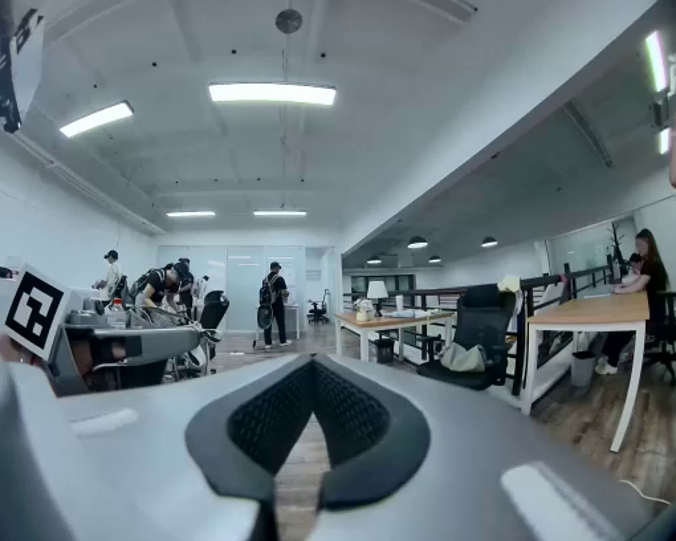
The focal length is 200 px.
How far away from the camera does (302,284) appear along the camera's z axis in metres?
5.355

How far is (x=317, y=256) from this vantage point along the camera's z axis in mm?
6140

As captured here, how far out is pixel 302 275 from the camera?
5.393m

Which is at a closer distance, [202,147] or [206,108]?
[206,108]

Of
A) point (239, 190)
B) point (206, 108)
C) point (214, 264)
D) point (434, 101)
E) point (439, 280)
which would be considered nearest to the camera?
point (434, 101)

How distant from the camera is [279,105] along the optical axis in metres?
2.356

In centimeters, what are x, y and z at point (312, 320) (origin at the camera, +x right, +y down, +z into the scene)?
(-81.1, 160.5, 631.2)

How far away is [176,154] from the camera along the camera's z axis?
2.882 m

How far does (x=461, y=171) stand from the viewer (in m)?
1.764

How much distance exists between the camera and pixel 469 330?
148.9 centimetres

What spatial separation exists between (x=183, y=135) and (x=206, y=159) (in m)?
0.770

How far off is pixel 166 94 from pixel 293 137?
220.5 cm

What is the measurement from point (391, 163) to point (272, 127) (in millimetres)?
2103

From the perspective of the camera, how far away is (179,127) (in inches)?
90.24

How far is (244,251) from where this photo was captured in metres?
5.072

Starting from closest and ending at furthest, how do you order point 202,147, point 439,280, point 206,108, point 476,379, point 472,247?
point 476,379
point 206,108
point 202,147
point 472,247
point 439,280

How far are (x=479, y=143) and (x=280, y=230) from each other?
4.927 m

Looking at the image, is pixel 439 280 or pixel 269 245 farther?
pixel 439 280

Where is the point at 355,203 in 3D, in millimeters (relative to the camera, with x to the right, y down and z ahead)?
(450, -1604, 4660)

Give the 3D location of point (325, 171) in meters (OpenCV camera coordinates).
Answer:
(-0.254, -2.231, 4.197)

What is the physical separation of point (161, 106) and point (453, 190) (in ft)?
20.855

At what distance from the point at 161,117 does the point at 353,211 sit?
4471 mm

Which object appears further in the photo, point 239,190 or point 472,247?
point 472,247
